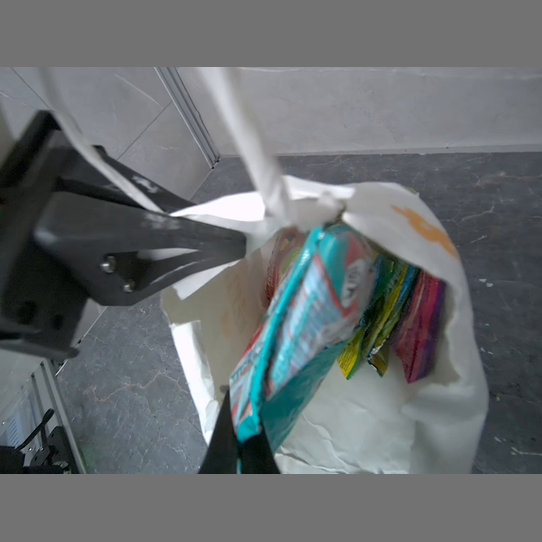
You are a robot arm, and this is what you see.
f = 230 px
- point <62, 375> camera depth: 0.45 m.
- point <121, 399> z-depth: 0.37 m.
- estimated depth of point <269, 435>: 0.08 m.
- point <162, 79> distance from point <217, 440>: 0.78 m.
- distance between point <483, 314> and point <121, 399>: 0.53 m.
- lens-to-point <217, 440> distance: 0.06 m.
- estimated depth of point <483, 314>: 0.28 m.
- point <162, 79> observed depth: 0.57 m.
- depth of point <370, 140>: 0.48 m.
